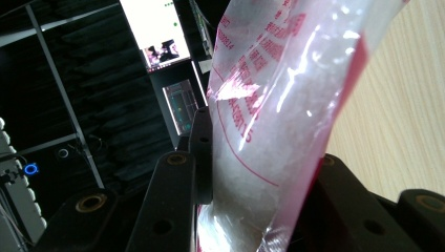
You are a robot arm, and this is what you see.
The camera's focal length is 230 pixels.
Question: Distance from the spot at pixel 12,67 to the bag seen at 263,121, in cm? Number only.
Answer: 290.7

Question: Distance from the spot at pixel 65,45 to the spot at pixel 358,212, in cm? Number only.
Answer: 263.2

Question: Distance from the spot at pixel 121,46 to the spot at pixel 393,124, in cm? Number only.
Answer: 222.5

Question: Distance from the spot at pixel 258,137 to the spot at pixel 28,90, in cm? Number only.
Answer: 280.9

